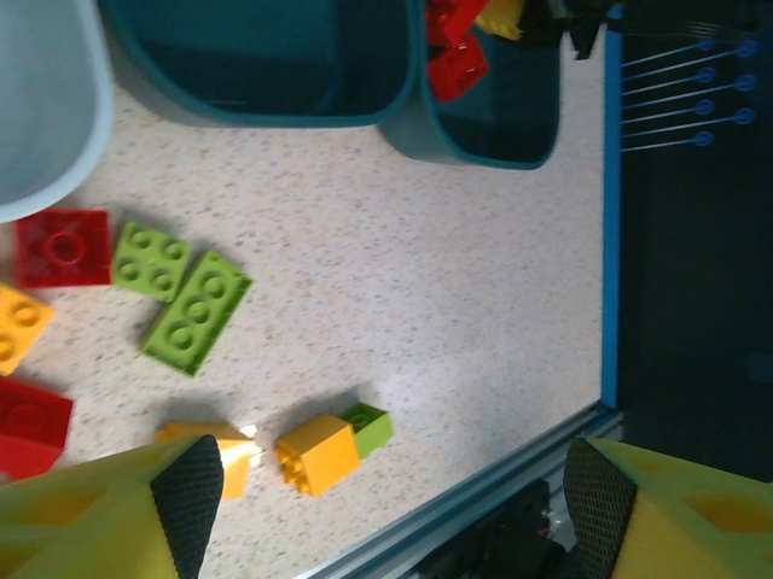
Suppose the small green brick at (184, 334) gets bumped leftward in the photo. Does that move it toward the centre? No.
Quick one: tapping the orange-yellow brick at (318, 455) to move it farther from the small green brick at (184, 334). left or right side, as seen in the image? Left.
